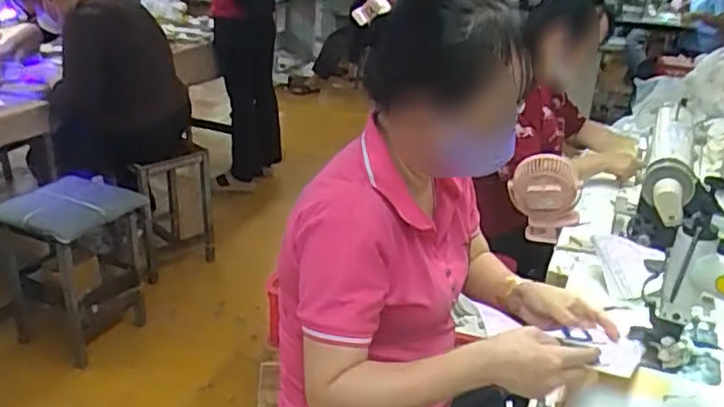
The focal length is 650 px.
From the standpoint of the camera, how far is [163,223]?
8.863ft

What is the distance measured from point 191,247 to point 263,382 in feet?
4.858

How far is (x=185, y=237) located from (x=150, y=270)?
21.6cm

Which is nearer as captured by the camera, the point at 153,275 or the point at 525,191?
the point at 525,191

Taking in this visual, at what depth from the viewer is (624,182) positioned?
1631 mm

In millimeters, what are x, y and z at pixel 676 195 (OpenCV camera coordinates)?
(617, -16, 1265)

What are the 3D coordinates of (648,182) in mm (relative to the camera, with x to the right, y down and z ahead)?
(582, -43, 1312)

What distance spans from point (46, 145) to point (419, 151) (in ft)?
5.768

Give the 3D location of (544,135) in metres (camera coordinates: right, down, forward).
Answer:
(0.492, -0.184, 1.743)

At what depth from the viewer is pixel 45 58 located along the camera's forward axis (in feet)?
7.732

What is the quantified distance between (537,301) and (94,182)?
176.9 cm

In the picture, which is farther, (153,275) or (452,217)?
(153,275)

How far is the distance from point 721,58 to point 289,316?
2.164 metres

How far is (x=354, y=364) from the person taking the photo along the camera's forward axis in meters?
0.755

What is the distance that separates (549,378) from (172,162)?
2167 mm

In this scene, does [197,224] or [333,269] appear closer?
[333,269]

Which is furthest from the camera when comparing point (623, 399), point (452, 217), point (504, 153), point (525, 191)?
point (525, 191)

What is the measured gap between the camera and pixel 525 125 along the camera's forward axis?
65.41 inches

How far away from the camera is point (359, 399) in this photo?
73.9cm

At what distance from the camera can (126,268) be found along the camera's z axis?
2.098 m

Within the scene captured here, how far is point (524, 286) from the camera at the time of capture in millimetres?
883

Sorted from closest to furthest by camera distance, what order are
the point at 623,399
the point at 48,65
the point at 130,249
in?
the point at 623,399
the point at 48,65
the point at 130,249

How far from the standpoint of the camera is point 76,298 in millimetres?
2007
